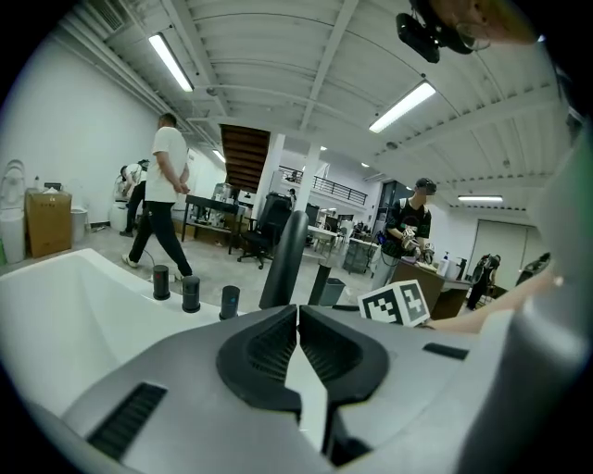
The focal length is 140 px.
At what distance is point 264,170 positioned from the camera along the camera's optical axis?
2917mm

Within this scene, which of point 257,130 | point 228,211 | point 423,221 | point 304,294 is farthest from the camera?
point 257,130

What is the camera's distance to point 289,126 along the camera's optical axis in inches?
97.47

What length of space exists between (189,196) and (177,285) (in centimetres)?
168.7

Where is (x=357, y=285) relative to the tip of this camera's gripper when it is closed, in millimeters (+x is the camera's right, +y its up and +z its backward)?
(1133, -857, -2282)

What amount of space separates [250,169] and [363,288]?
4.31 m

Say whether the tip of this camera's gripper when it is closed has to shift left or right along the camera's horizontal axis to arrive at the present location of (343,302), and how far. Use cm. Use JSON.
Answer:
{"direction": "right", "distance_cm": 61.1}

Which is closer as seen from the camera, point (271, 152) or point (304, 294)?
point (304, 294)

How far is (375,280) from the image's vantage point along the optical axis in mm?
1449

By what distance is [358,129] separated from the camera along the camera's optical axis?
2.23 meters

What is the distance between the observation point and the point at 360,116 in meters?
1.85

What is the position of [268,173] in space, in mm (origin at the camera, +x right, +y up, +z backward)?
(-665, 1544, -3225)

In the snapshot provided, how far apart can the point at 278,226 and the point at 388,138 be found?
2764mm

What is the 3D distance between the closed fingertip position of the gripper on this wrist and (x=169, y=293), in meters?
0.42

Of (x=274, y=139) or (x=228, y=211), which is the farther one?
(x=274, y=139)

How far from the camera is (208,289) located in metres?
1.25

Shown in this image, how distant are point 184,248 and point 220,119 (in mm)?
2813

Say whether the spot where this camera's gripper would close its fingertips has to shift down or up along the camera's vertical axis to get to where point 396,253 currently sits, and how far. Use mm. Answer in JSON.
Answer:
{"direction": "down", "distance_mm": 122}

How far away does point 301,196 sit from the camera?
9.079ft

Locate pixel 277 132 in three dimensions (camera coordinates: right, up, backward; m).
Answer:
(-0.394, 2.286, -2.658)

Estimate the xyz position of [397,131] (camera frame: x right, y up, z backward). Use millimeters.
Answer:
(1860, 1906, -1849)

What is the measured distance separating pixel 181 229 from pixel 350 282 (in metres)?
3.69

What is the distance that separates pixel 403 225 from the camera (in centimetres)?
119.6

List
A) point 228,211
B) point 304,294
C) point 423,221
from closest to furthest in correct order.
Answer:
point 423,221
point 304,294
point 228,211

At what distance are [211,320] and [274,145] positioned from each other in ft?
11.67

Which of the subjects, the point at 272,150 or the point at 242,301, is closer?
the point at 242,301

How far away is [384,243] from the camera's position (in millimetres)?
1360
